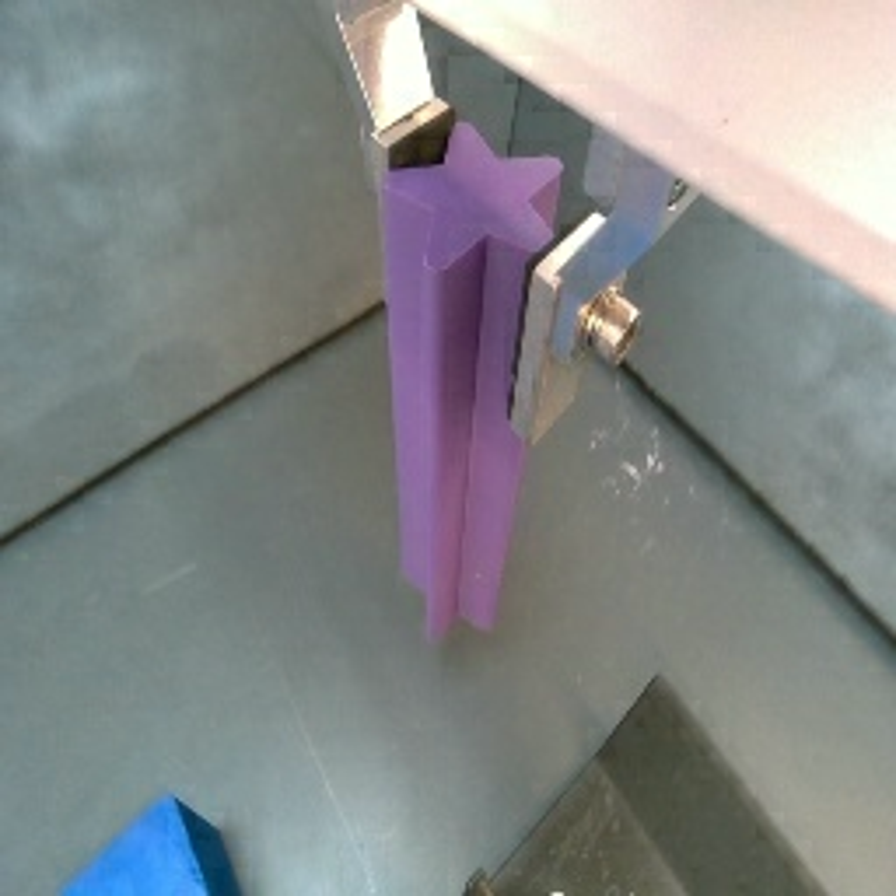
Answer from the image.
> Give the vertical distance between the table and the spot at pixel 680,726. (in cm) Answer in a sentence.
Measured up from the table, the spot at pixel 680,726 is at 3.4 cm.
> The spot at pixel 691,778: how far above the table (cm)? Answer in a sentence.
Measured up from the table, the spot at pixel 691,778 is at 2.8 cm.
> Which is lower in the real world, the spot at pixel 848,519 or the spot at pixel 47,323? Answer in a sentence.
The one that's lower is the spot at pixel 848,519.
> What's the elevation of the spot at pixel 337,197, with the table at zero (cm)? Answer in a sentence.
The spot at pixel 337,197 is 5.1 cm above the table.
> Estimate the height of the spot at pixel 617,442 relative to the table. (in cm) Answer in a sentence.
The spot at pixel 617,442 is 0.0 cm above the table.
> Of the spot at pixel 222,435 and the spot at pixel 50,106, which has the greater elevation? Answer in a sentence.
The one that's higher is the spot at pixel 50,106.
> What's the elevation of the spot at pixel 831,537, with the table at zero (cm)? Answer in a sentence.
Measured up from the table, the spot at pixel 831,537 is at 1.8 cm.
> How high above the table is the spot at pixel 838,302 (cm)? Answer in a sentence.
Measured up from the table, the spot at pixel 838,302 is at 7.0 cm.
